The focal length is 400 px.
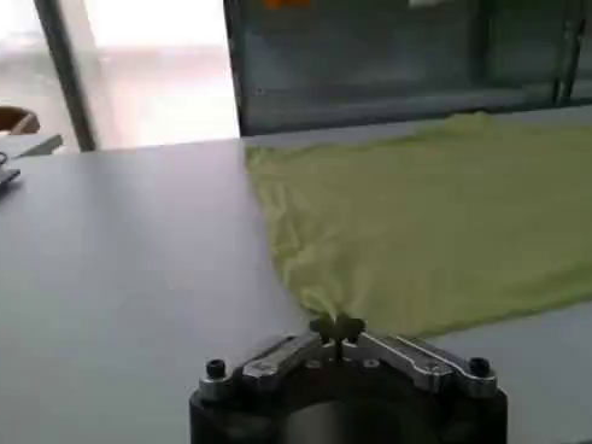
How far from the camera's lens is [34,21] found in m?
1.56

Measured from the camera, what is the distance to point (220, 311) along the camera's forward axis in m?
0.25

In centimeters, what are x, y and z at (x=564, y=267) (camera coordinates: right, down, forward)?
(17.8, 3.0, 25.5)

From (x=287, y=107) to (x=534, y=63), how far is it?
3.330 feet

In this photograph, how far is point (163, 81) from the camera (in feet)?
5.45

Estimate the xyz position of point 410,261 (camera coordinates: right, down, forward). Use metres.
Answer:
(0.082, 0.028, 0.283)

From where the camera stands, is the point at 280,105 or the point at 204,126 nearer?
the point at 280,105

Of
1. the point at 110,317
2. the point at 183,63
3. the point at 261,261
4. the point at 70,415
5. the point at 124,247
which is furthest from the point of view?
the point at 183,63

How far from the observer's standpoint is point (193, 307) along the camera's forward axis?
25.7 cm

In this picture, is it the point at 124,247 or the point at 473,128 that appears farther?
the point at 473,128

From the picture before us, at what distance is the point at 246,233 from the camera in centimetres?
34.7

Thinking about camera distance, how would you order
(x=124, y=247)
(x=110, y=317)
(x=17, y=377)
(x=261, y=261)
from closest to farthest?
(x=17, y=377) < (x=110, y=317) < (x=261, y=261) < (x=124, y=247)

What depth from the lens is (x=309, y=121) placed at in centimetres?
119.2

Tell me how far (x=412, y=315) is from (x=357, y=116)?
1.05 m

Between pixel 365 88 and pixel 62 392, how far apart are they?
4.605 feet

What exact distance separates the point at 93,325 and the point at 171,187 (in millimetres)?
245

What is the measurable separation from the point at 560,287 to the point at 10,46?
1996 mm

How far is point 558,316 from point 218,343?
19.5 cm

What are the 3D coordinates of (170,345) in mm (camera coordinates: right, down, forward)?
(-71, 70, 226)

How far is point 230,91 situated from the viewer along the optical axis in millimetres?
1688

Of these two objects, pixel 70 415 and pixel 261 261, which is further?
pixel 261 261

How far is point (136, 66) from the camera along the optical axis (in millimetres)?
1635

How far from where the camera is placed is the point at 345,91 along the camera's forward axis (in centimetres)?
143.2
